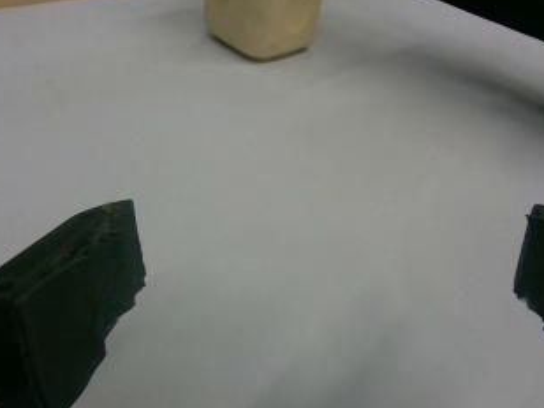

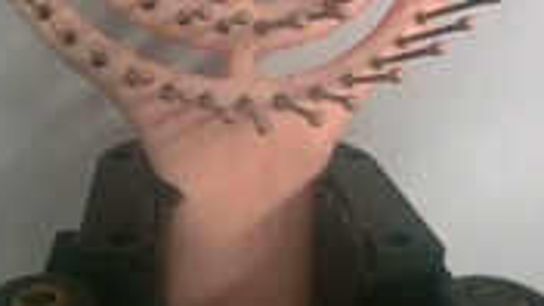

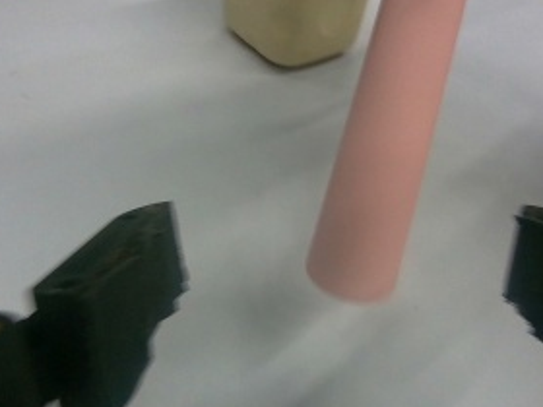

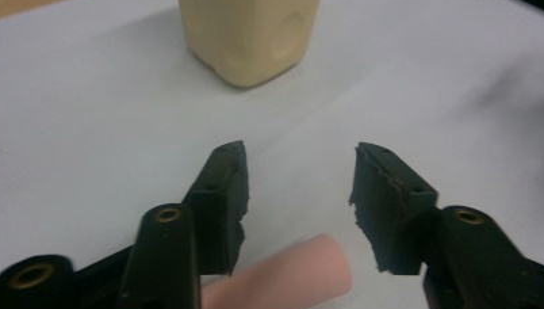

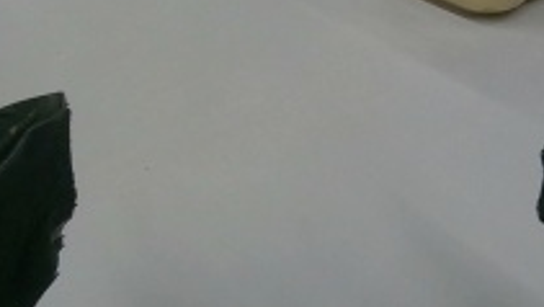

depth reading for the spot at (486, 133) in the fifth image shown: 225mm
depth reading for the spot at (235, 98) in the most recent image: 245mm
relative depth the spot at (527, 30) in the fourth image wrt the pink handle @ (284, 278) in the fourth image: 204mm
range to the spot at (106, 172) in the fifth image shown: 217mm
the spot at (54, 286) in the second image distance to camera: 69mm
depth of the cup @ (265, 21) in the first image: 303mm
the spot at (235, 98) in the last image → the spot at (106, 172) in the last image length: 64mm
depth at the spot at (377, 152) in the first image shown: 261mm
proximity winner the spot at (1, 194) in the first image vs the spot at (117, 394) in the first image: the spot at (117, 394) in the first image
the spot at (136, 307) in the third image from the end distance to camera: 77mm
